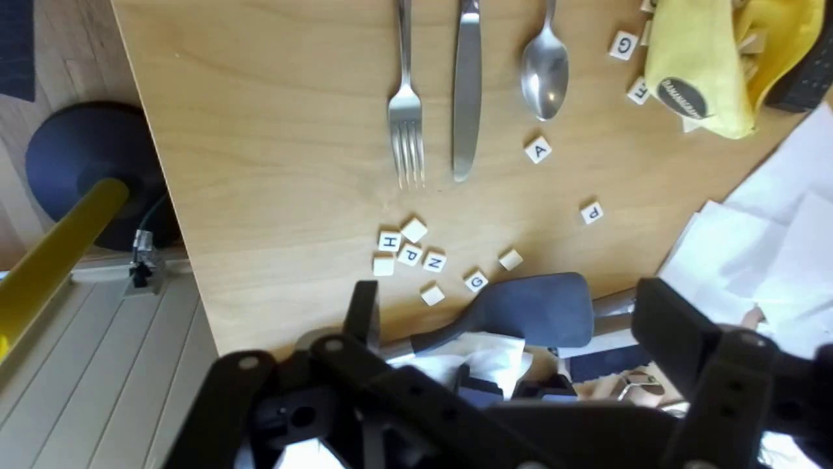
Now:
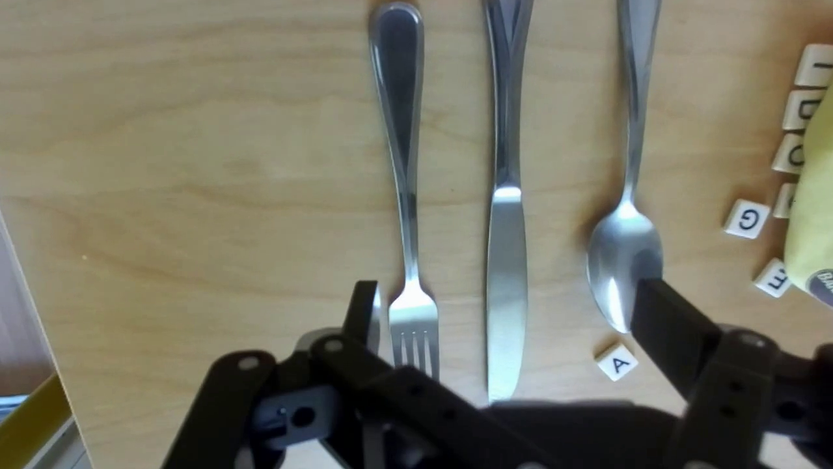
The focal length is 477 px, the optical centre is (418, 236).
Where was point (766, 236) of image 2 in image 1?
[635, 58]
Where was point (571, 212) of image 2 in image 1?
[512, 36]
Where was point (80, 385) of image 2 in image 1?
[171, 158]
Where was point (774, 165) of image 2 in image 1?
[642, 6]
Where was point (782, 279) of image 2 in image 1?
[644, 90]
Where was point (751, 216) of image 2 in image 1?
[625, 43]
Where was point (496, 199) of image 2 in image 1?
[462, 23]
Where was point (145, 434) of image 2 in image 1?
[216, 198]
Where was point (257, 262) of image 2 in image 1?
[299, 65]
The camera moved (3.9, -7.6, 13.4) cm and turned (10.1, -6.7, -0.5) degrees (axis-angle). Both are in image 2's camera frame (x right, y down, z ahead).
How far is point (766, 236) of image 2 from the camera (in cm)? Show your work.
Match in image 1: (635, 58)
Lens distortion: small
With the camera's turn undone = (635, 58) rotated by (-10.1, 6.7, 0.5) degrees = (695, 143)
Disparity in y = 143 - 236 = -93 px
Pixels from centre = 143 - 236 = -93 px
Depth = (focal length × move down - pixels from centre × move ahead) / disparity = (477 × (-7.6) - (-93) × 13.4) / (-93) = (-3625.2 - (-1246.2)) / (-93) = -2379 / (-93) = 25.6 cm
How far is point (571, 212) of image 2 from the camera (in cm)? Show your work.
Match in image 1: (512, 36)
Lens distortion: small
With the camera's turn undone = (512, 36) rotated by (-10.1, 6.7, 0.5) degrees = (566, 126)
Disparity in y = 126 - 212 = -86 px
Pixels from centre = 126 - 236 = -110 px
Depth = (focal length × move down - pixels from centre × move ahead) / disparity = (477 × (-7.6) - (-110) × 13.4) / (-86) = (-3625.2 - (-1474)) / (-86) = -2151.2 / (-86) = 25.0 cm
